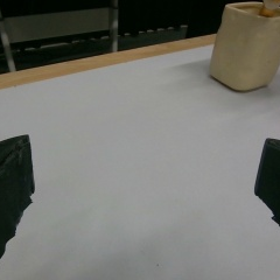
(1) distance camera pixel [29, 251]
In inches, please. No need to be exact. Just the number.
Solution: 7
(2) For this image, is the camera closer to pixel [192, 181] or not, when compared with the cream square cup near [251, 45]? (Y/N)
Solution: Y
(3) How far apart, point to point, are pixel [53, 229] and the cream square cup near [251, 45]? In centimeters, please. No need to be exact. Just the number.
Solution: 34
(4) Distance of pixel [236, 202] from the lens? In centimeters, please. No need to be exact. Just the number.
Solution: 24
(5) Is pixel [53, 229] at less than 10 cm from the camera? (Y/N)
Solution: N
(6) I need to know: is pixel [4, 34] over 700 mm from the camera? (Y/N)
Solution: Y
